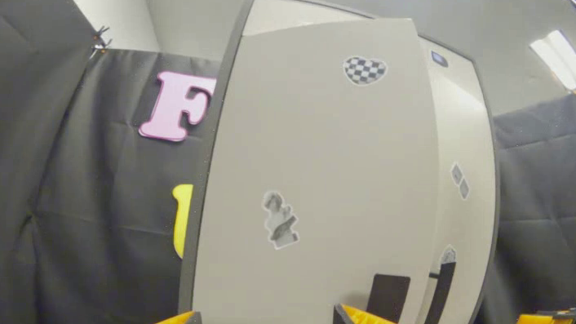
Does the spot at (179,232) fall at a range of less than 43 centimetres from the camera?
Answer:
No.
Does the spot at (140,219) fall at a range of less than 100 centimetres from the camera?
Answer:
Yes.
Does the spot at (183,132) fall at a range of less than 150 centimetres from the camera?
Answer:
Yes.
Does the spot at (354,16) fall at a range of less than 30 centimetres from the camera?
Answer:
No.
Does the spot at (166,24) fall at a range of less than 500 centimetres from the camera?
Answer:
Yes.
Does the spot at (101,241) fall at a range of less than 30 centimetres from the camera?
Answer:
No.
